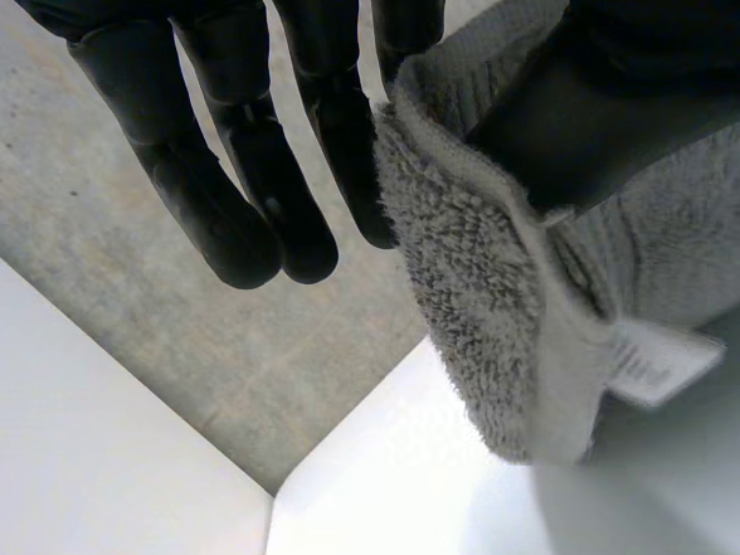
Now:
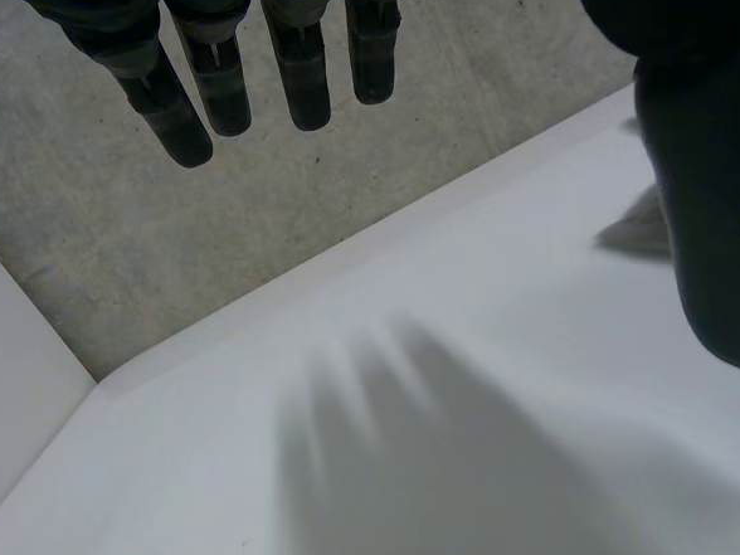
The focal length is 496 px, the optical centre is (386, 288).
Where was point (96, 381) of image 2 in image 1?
[272, 496]
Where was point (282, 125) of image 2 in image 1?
[362, 249]
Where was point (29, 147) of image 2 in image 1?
[184, 326]
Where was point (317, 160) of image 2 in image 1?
[397, 267]
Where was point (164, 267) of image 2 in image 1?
[300, 388]
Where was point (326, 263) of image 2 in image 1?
[431, 351]
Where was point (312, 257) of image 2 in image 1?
[414, 346]
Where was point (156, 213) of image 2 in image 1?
[285, 347]
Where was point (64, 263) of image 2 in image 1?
[226, 406]
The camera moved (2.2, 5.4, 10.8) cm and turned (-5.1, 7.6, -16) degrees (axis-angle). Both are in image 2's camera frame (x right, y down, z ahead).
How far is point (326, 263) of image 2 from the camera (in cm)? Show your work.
Match in image 1: (431, 351)
Lens distortion: small
With the camera's turn undone = (431, 351) rotated by (5.1, -7.6, 16) degrees = (353, 308)
Disparity in y = 308 - 263 = 45 px
Pixels from centre = 308 - 288 = 20 px
Depth = (focal length × move down - pixels from centre × move ahead) / disparity = (496 × 5.4 - 20 × 10.8) / 45 = (2678.4 - 216) / 45 = 2462.4 / 45 = 54.7 cm
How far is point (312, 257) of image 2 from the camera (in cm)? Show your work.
Match in image 1: (414, 346)
Lens distortion: small
With the camera's turn undone = (414, 346) rotated by (5.1, -7.6, 16) degrees = (338, 299)
Disparity in y = 299 - 257 = 42 px
Pixels from centre = 299 - 288 = 11 px
Depth = (focal length × move down - pixels from centre × move ahead) / disparity = (496 × 5.4 - 11 × 10.8) / 42 = (2678.4 - 118.8) / 42 = 2559.6 / 42 = 60.9 cm
